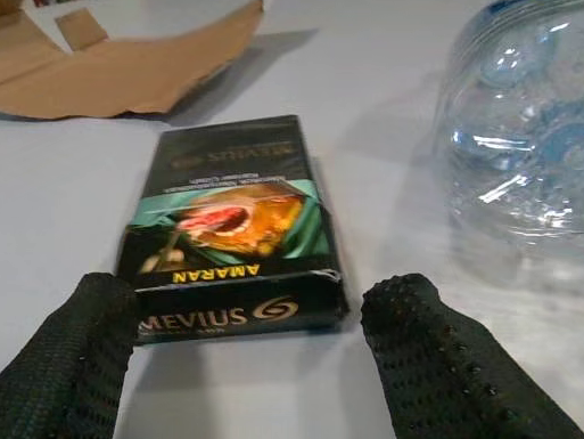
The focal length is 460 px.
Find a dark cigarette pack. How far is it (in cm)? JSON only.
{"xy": [229, 252], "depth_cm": 11.9}
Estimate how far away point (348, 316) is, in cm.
12.3
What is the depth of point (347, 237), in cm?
15.0
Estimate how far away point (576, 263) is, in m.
0.125
